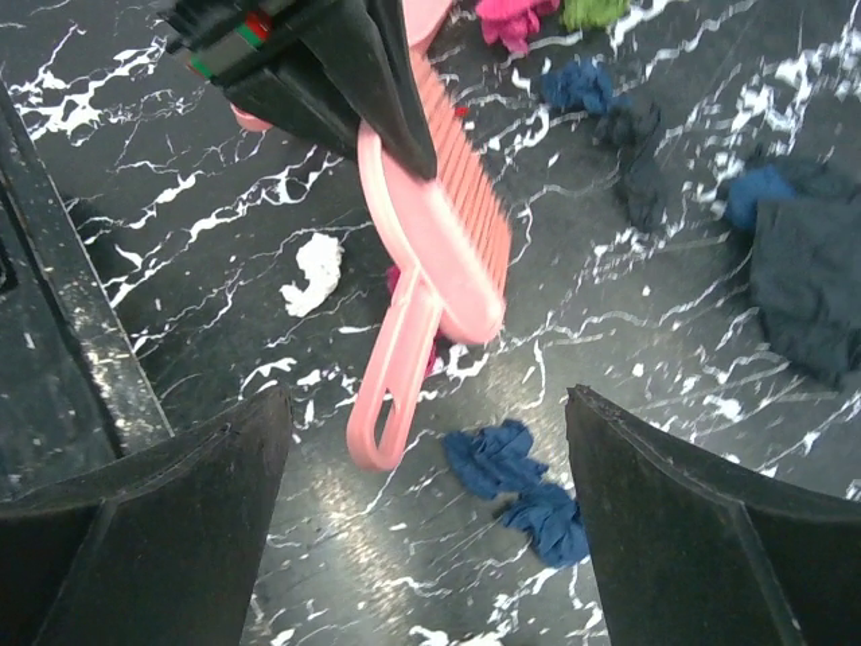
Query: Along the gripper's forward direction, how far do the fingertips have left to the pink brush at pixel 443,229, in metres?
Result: 0.10
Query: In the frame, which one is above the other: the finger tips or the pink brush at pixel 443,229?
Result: The pink brush at pixel 443,229
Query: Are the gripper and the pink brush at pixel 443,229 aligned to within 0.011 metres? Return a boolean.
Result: False
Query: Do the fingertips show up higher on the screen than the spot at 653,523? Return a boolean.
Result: True
